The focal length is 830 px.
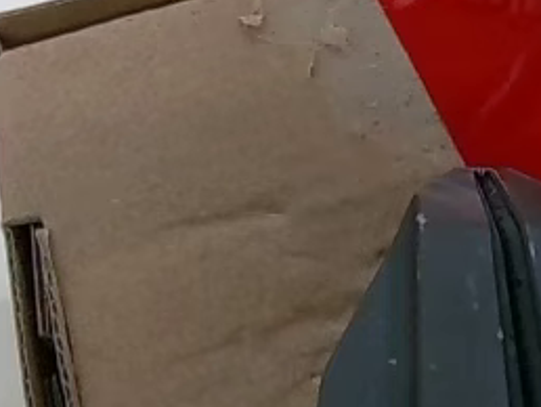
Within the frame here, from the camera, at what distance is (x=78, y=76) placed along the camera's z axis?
123 mm

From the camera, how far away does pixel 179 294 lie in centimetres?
10.5

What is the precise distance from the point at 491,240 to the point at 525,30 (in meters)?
0.059

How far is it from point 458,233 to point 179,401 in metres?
0.042

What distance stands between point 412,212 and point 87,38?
69 mm

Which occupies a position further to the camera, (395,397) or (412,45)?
(412,45)

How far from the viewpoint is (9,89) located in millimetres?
123

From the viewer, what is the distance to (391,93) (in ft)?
0.379

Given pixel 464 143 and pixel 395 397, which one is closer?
pixel 395 397

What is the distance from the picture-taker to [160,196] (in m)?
0.112

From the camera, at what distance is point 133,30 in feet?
0.412

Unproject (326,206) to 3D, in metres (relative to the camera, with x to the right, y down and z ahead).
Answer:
(0.007, 0.000, 0.108)

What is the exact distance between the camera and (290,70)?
0.119 meters

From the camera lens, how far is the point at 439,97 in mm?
114

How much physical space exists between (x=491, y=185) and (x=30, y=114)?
6.9 centimetres

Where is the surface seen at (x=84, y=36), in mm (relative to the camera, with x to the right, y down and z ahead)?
(-27, -25, 126)

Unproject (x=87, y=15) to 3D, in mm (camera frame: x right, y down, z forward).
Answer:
(-27, -29, 131)

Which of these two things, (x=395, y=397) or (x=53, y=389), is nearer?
(x=395, y=397)

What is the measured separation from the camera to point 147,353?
0.332 feet

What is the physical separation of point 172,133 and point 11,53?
1.13 inches

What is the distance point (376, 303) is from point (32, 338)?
0.052 meters
